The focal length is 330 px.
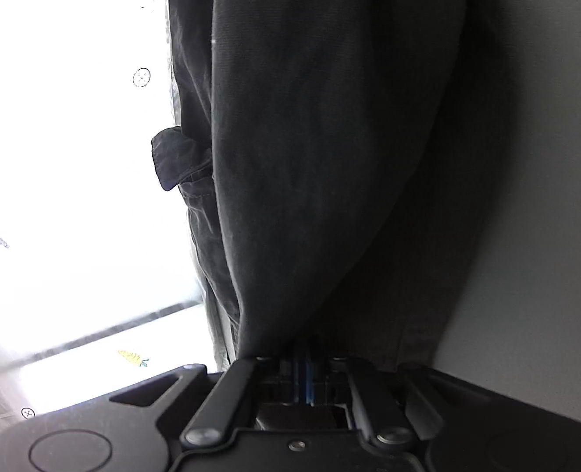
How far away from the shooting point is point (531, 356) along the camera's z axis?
9.1cm

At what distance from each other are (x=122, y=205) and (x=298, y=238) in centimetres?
41.4

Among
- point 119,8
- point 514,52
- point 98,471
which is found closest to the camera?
point 98,471

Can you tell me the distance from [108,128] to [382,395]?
472mm

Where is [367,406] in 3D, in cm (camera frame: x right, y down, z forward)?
(1.7, 3.8, 6.4)

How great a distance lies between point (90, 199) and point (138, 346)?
0.264 metres

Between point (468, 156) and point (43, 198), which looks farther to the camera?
point (43, 198)

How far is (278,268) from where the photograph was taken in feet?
0.319

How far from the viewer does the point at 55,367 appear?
406 mm

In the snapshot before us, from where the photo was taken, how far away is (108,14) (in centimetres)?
33.7

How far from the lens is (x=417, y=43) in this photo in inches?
2.80

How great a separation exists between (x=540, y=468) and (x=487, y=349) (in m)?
0.085

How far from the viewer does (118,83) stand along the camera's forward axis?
388 millimetres

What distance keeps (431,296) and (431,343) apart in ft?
0.077

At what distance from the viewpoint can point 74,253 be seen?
1.308ft

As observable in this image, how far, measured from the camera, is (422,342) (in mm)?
133

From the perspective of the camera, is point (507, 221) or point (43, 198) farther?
point (43, 198)

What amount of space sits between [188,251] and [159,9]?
0.388m

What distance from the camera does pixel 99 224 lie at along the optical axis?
0.414 m

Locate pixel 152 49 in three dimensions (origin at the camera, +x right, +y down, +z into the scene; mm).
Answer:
(-202, -275, 391)

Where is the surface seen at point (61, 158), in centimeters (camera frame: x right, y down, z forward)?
(-31.4, -11.2, 35.8)

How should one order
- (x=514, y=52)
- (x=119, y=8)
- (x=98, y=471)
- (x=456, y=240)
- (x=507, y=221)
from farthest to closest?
(x=119, y=8) > (x=456, y=240) > (x=507, y=221) > (x=514, y=52) > (x=98, y=471)

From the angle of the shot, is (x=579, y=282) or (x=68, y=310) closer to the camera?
(x=579, y=282)
